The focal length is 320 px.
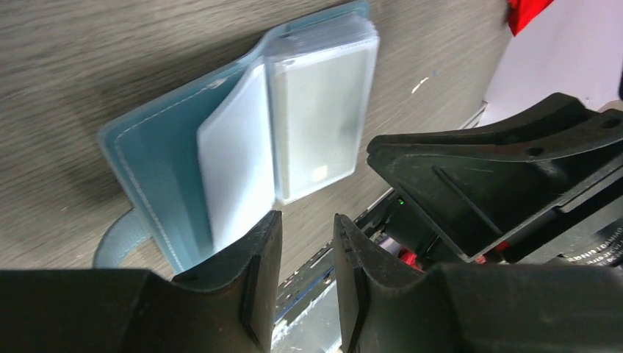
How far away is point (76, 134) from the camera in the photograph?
111 mm

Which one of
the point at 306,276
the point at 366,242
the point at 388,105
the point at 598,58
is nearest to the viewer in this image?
the point at 366,242

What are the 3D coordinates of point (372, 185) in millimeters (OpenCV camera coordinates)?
(69, 8, 363)

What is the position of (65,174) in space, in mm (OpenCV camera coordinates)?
(-90, -1, 115)

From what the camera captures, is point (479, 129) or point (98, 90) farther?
point (479, 129)

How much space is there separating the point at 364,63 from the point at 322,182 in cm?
7.9

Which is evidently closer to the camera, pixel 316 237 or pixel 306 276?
pixel 316 237

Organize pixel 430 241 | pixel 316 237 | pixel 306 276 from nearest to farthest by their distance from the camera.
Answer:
pixel 316 237
pixel 306 276
pixel 430 241

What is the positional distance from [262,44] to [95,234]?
0.363 feet

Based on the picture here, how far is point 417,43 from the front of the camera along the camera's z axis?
0.263 meters

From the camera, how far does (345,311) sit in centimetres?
9.3

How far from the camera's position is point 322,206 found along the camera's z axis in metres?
0.293

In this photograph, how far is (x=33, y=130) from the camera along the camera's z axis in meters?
0.101

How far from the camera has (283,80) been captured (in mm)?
141

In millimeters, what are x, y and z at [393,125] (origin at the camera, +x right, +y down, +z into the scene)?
(81, -53, 315)

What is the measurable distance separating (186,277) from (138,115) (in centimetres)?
5.6

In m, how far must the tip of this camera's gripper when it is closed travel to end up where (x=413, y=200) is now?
0.068

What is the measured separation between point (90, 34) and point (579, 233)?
0.224 metres

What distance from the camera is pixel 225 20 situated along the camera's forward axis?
0.423 ft

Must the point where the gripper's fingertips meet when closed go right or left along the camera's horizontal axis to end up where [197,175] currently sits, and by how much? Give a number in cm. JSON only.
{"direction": "left", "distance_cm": 4.0}

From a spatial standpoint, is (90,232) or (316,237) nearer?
(90,232)

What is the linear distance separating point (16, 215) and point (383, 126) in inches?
10.40

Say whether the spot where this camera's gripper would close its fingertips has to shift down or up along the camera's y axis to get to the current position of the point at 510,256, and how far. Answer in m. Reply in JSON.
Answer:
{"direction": "down", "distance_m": 0.026}

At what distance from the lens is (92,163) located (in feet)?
0.394

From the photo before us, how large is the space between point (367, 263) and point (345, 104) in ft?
0.354

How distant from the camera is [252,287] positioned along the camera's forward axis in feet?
0.245

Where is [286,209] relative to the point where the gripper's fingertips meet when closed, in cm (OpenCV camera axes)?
(-1.7, 0.6, 9.8)
